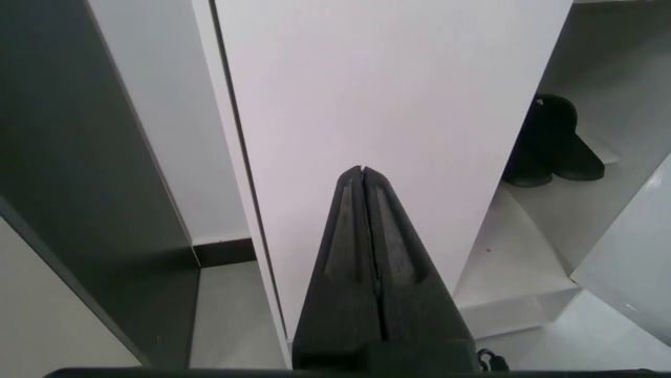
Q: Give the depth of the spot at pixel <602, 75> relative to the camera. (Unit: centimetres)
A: It's 43.0 centimetres away.
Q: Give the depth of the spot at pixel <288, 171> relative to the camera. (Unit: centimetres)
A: It's 26.8 centimetres away.
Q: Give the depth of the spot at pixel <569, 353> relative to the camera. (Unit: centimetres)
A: It's 56.3 centimetres away.
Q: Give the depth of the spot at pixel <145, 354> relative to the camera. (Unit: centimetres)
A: It's 41.7 centimetres away.
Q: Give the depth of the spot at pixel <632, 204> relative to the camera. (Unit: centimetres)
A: It's 40.6 centimetres away.
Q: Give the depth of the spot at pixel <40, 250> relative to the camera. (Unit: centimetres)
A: It's 27.8 centimetres away.
